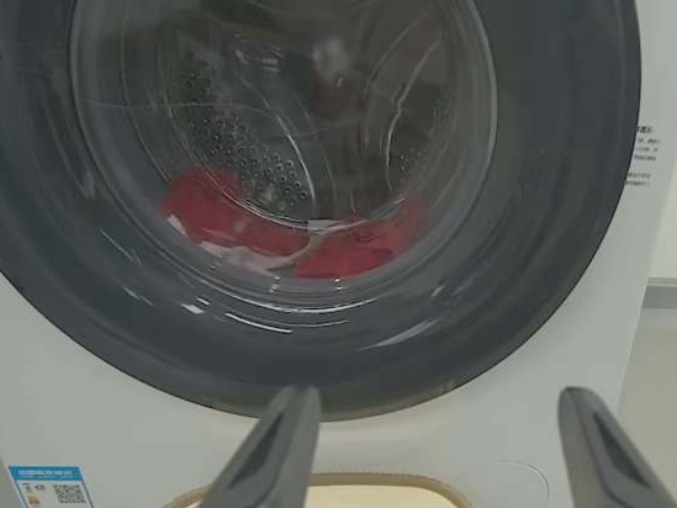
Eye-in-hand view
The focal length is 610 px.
[request] Camera-to-spot at (138, 165) range?
A. 486 mm B. 757 mm
[reply] A
[request] which of the spot at (546, 423) and the spot at (553, 254) does the camera see from farther away
A. the spot at (553, 254) B. the spot at (546, 423)
[reply] B
[request] How far is the spot at (553, 254) away from the spot at (614, 222)?
A. 138 mm B. 64 mm
[reply] B
[request] Along the viewing direction, how far away is the spot at (222, 311)?
A. 478 mm B. 232 mm C. 55 mm D. 113 mm
[reply] A
[request] How long would a straight line from the spot at (138, 165) to the spot at (477, 159) be?
A. 162 mm B. 250 mm
[reply] B
[request] camera to the spot at (79, 297) distance pls
A. 236 mm B. 463 mm
[reply] B
[request] What's the depth to the spot at (477, 159)?
A. 270 mm B. 441 mm C. 165 mm
[reply] B
